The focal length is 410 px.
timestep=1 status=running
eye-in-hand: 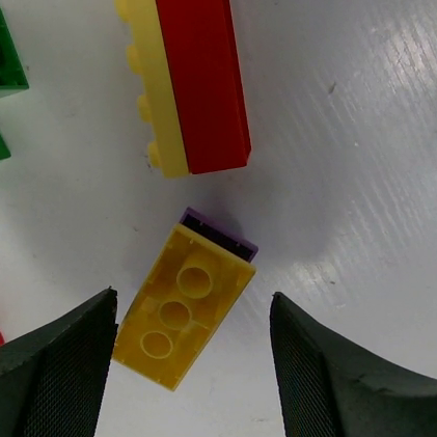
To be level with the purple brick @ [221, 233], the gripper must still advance two centimetres.
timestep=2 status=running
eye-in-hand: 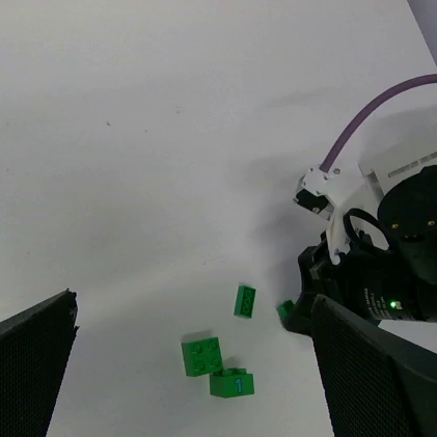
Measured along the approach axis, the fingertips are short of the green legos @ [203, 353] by nine centimetres.
